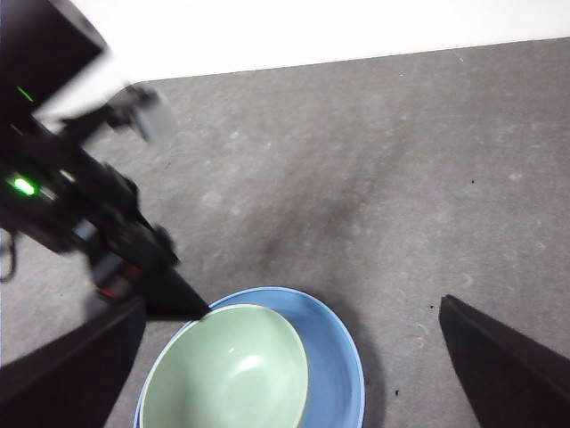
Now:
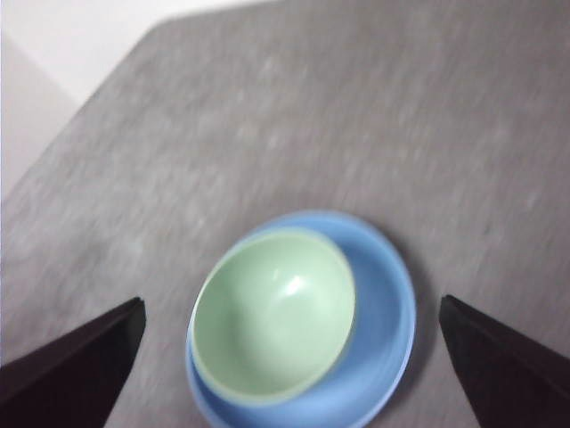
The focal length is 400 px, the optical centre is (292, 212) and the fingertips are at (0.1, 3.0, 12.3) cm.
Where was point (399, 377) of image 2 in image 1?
out of view
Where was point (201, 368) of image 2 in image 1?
out of view
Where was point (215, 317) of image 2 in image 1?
[166, 395]
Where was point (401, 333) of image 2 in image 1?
[351, 413]
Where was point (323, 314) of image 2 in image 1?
[277, 393]
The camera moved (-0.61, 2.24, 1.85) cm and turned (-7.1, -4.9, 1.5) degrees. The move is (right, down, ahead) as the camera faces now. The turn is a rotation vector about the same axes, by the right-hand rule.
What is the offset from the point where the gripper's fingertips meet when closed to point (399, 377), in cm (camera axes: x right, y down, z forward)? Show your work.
In image 1: out of view, so can't triangulate
Depth ≈ 27.5 cm
Right of the camera ≈ 7.3 cm
Down from the camera ≈ 11.2 cm
From the fingertips = (right, down, depth) - fingertips = (7.3, 11.2, 27.5) - (0.1, 3.0, 12.3) = (7.2, 8.2, 15.2) cm
Between the fingers? no
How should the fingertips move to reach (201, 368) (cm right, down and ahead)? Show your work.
In image 1: out of view, so can't triangulate
Depth ≈ 29.7 cm
Right of the camera = (x - centre x) * depth / focal length = (201 - 292) * 29.7 / 400 = -6.8 cm
Down from the camera = (y - centre y) * depth / focal length = (368 - 212) * 29.7 / 400 = 11.6 cm
From the fingertips = (right, down, depth) - fingertips = (-6.8, 11.6, 29.7) - (0.1, 3.0, 12.3) = (-6.9, 8.6, 17.4) cm
Between the fingers? no
